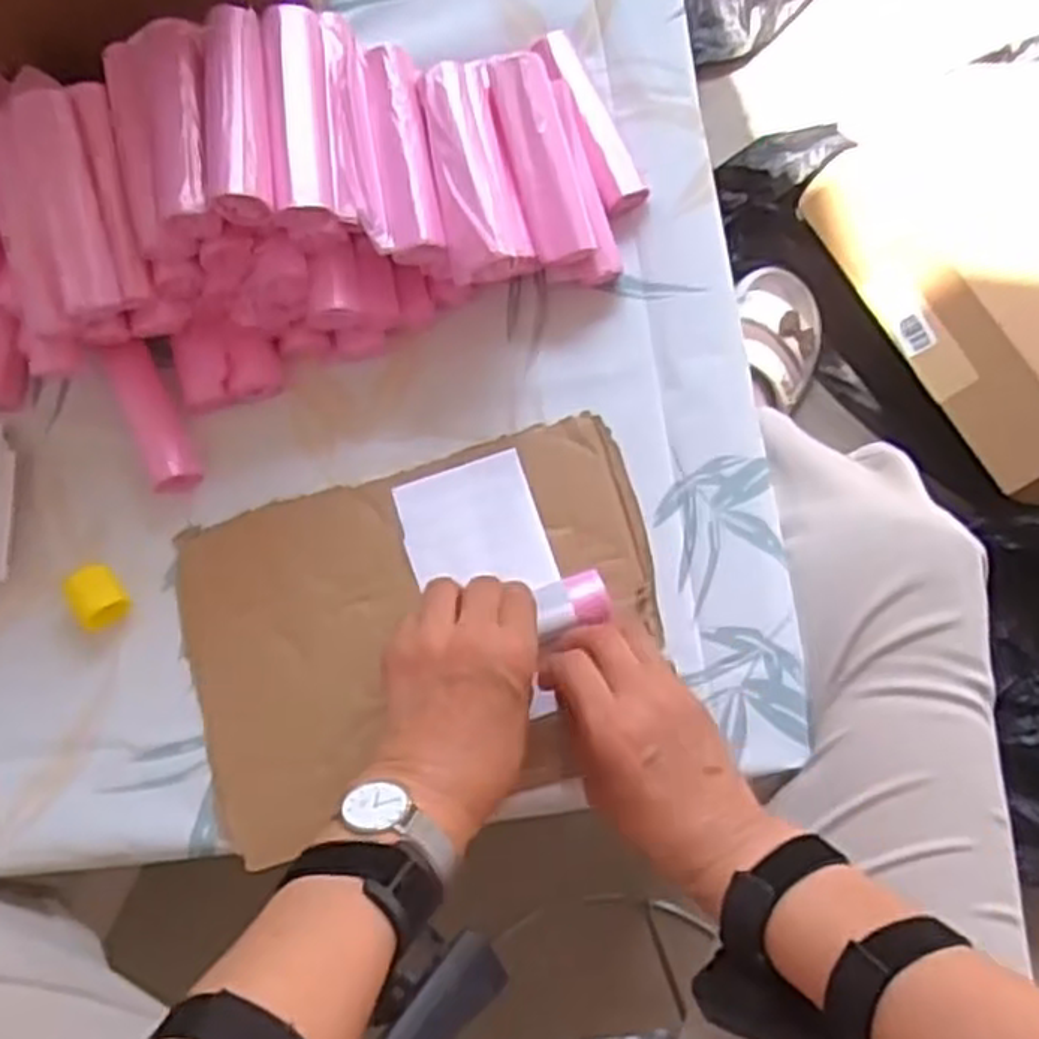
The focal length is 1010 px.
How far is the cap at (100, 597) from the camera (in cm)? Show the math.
Edge pixels: (80, 567), (111, 625)
Actual size ≈ 3.8 cm
Apparent size = √((111 - 80)² + (625 - 567)²) = 66 px
Distance from the camera = focal length × actual size / apparent size = 1010 × 3.8 / 66 = 58.2 cm
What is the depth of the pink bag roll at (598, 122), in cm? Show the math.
Edge pixels: (545, 35), (632, 208)
Actual size ≈ 12.0 cm
Apparent size = √((632 - 545)² + (208 - 35)²) = 194 px
Distance from the camera = focal length × actual size / apparent size = 1010 × 12.0 / 194 = 62.5 cm
